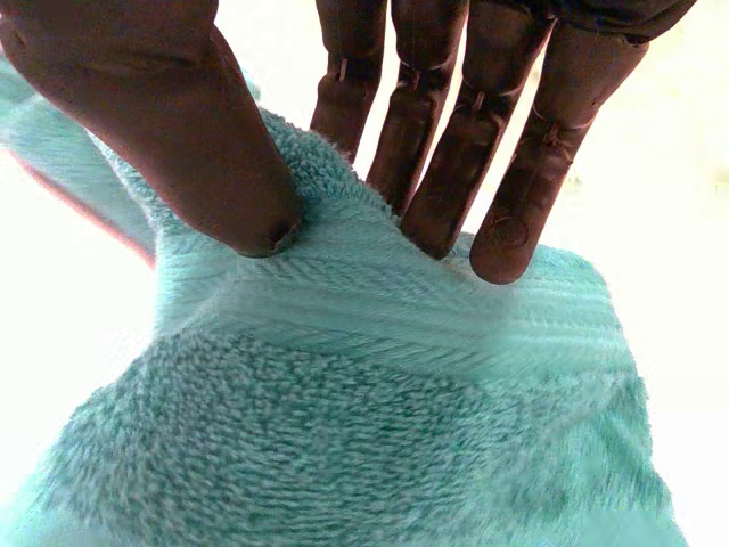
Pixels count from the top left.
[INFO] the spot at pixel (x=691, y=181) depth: 47 centimeters
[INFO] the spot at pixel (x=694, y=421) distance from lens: 36 centimeters
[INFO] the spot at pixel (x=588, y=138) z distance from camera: 51 centimeters
